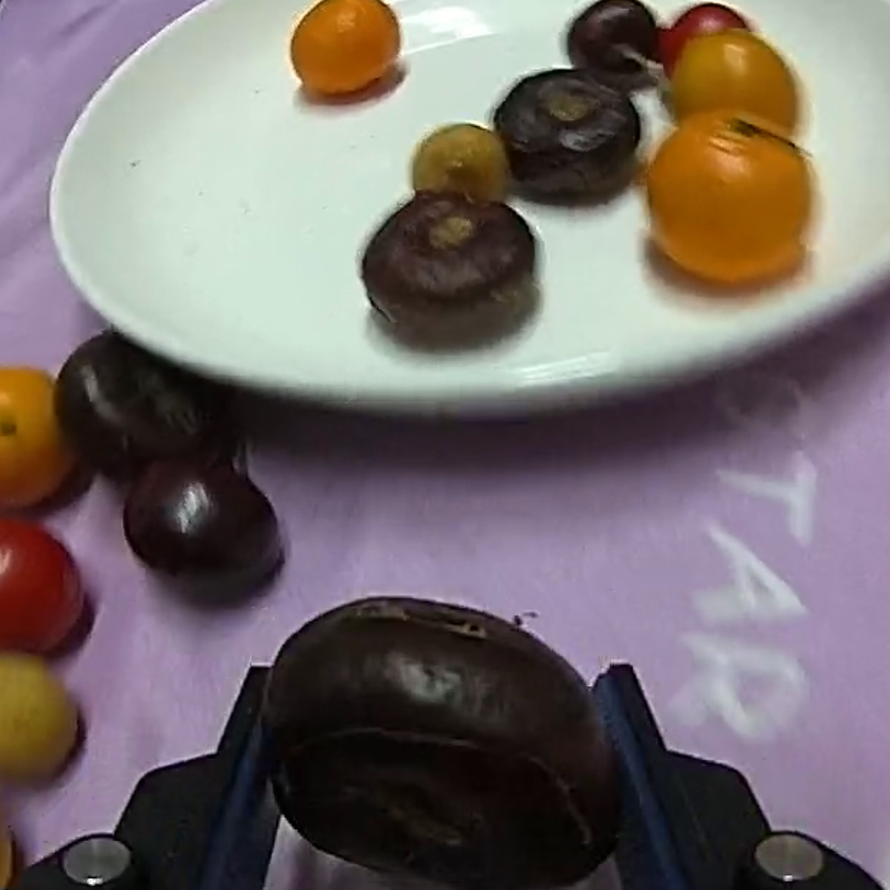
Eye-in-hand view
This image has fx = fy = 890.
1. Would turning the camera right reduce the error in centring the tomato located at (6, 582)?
no
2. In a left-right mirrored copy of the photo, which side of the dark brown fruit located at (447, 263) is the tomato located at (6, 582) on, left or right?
right
